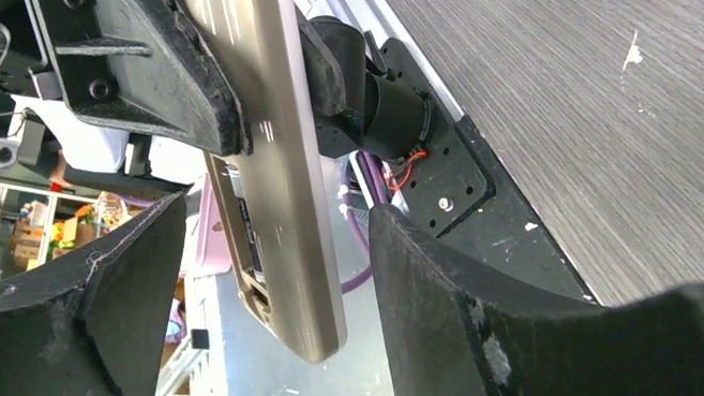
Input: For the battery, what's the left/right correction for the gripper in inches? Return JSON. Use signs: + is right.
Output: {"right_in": -0.5}
